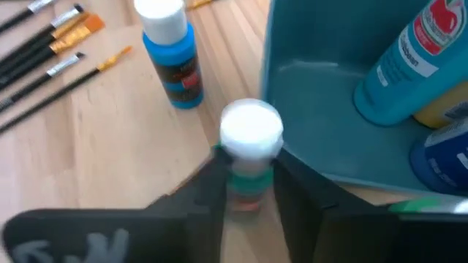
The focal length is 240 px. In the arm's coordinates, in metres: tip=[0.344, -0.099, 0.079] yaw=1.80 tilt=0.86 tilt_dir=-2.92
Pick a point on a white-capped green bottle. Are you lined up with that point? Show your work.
White-capped green bottle: pixel (247, 158)
Spot straight below the gripper: (255, 172)
Gap right in the image ≈ -0.004 m
Gap up in the image ≈ 0.001 m
Image right, in the arm's axes = (cos(yaw), sin(yaw)) = (cos(1.80), sin(1.80)) = (-0.227, 0.974)
Image up, in the arm's axes = (-sin(yaw), cos(yaw)) = (-0.974, -0.227)
Move = gap right · image right + gap up · image up = -0.004 · (-0.227, 0.974) + 0.001 · (-0.974, -0.227) = (0.000, -0.004) m
New position = tip + move = (0.344, -0.099) + (0.000, -0.004) = (0.344, -0.103) m
Distance to move = √(0.000² + (-0.004)²) = 0.004 m
Lined up (within 0.02 m)? 0.004 < 0.02, so yes
